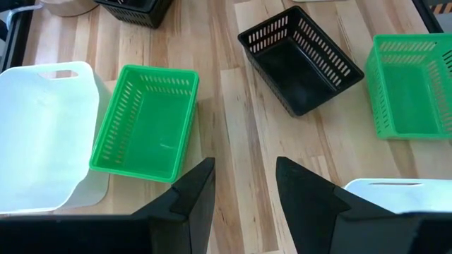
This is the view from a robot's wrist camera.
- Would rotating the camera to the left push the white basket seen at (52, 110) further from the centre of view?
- no
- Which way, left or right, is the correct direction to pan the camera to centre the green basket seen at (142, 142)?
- left
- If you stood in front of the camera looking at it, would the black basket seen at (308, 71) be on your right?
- no
